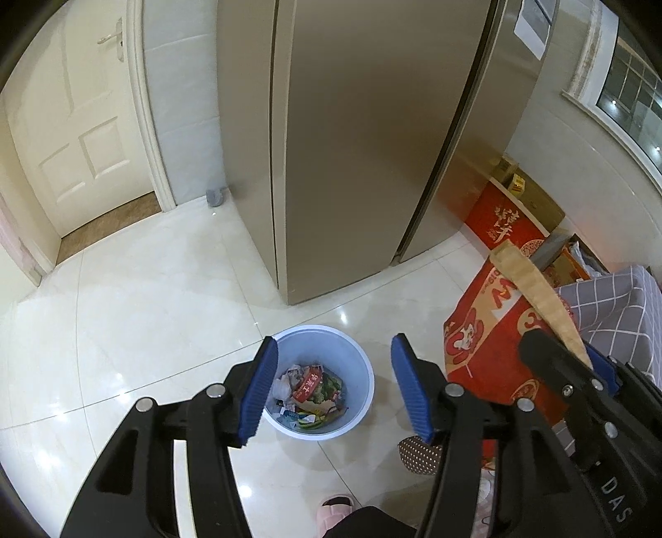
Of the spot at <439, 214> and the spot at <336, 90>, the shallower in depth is the spot at <336, 90>.
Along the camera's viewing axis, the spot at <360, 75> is thirty-one centimetres out.
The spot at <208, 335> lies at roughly seventy-four centimetres from the camera.
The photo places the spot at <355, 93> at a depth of thirty-three centimetres.
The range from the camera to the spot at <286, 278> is sixty-eight centimetres.
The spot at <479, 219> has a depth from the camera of one hundred thirteen centimetres.
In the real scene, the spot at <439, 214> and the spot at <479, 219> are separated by forty-nine centimetres, point to point.
